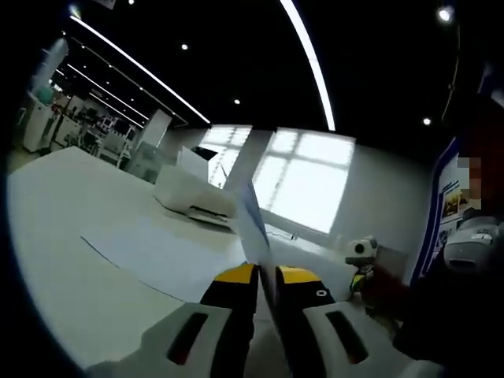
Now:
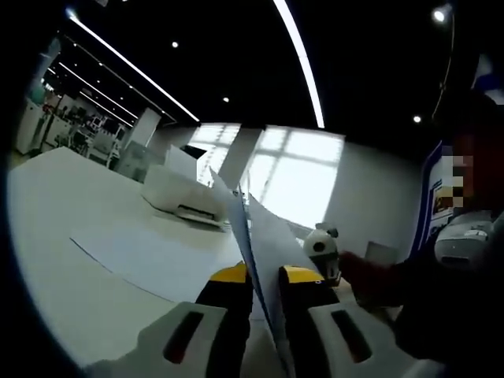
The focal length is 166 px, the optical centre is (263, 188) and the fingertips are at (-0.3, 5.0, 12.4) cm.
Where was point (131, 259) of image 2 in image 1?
[142, 259]
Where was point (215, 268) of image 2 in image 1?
[220, 268]
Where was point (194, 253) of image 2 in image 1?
[205, 253]
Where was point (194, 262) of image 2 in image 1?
[205, 262]
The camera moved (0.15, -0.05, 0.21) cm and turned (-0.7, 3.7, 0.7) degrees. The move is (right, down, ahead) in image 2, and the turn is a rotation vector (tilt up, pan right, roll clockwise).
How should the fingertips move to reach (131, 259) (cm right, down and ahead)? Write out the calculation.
Match in image 1: (142, 259)
Lens distortion: too large to triangulate
Depth ≈ 15.7 cm
Right of the camera ≈ -18.2 cm
Down from the camera ≈ 9.7 cm
Offset = (right, down, depth) - fingertips = (-18.2, 9.7, 15.7) - (-0.3, 5.0, 12.4) = (-17.9, 4.7, 3.3) cm
Between the fingers? no
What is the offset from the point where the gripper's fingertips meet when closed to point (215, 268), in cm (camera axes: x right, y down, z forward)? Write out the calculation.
Match in image 1: (220, 268)
Lens distortion: too large to triangulate
Depth ≈ 28.4 cm
Right of the camera ≈ -9.3 cm
Down from the camera ≈ 15.3 cm
Offset = (right, down, depth) - fingertips = (-9.3, 15.3, 28.4) - (-0.3, 5.0, 12.4) = (-9.0, 10.3, 16.0) cm
Between the fingers? no
